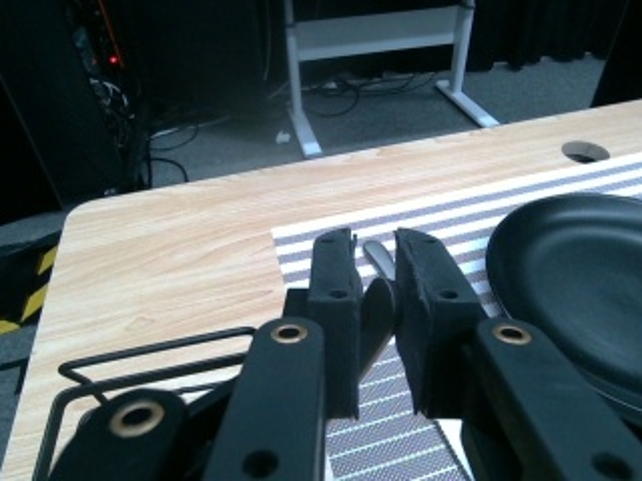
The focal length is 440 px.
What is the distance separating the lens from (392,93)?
1.989 m

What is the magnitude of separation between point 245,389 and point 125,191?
59.39 inches

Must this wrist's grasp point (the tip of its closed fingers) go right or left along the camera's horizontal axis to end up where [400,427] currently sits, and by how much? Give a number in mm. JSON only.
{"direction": "right", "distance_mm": 36}

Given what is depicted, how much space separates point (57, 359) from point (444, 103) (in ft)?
6.154

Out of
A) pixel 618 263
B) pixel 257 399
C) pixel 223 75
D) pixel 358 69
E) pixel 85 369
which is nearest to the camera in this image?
pixel 257 399

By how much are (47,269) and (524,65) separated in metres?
2.251

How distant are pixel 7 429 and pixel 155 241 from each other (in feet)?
2.630

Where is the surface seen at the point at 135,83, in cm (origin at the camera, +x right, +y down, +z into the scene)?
(-72.2, -61.4, 171.4)

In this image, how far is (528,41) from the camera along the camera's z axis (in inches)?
82.05

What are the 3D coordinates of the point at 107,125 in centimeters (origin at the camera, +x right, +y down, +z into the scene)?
(-63.0, -34.1, 130.0)

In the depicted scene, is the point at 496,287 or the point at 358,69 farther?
the point at 358,69

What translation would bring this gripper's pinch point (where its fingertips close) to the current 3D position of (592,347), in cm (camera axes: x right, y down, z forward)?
(17.0, 6.4, 17.3)

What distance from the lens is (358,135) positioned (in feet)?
5.668

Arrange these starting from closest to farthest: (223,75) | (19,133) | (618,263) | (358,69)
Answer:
(618,263)
(19,133)
(223,75)
(358,69)

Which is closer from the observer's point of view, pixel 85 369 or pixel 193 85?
pixel 85 369

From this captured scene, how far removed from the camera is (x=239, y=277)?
362mm

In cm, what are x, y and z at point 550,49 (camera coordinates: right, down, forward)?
(116.6, -97.2, 216.9)

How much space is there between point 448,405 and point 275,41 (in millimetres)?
1868

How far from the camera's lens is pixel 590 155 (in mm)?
470

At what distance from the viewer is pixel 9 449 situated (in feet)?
0.885

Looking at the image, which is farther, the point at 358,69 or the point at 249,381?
the point at 358,69

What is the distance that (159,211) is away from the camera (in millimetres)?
434

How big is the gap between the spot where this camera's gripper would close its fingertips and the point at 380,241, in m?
0.274

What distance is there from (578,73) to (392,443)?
2.391m

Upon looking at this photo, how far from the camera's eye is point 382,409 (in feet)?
0.894

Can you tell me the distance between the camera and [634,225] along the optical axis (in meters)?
0.359

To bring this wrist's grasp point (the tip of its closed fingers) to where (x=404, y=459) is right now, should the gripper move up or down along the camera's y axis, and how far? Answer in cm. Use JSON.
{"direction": "down", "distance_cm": 12.0}
